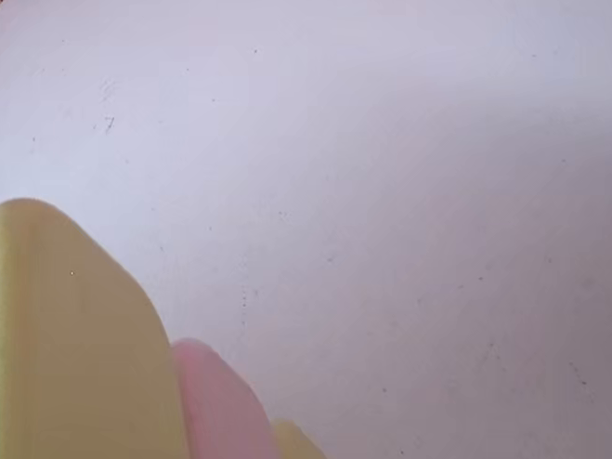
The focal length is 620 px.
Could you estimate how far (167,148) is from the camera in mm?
459

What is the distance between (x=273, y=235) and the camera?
0.390 metres

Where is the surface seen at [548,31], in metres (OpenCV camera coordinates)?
(0.129, -0.105, 0.404)

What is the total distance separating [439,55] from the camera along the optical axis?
420 mm

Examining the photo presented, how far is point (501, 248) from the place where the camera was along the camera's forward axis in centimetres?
34.4

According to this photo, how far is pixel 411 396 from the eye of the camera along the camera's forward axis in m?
0.319

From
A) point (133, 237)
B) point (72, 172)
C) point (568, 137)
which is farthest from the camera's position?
point (72, 172)

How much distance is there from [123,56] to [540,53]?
325 mm

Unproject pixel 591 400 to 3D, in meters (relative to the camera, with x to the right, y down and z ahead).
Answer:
(0.109, 0.065, 0.300)

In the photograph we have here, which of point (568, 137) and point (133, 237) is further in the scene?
point (133, 237)

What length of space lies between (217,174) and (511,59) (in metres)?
0.183

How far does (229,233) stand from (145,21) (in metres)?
0.255

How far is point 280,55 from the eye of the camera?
46.9 cm

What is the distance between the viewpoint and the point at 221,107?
46.3 centimetres

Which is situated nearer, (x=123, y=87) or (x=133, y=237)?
(x=133, y=237)

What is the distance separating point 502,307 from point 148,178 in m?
0.247

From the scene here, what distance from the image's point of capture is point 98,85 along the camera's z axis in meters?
0.532

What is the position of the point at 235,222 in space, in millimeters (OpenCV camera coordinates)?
(-48, -4, 404)

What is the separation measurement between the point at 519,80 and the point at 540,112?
0.082 feet

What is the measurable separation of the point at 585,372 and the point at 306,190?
166 mm

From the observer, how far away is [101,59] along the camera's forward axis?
0.550 meters

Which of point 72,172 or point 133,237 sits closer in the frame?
point 133,237

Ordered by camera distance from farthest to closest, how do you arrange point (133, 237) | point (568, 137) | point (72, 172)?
1. point (72, 172)
2. point (133, 237)
3. point (568, 137)
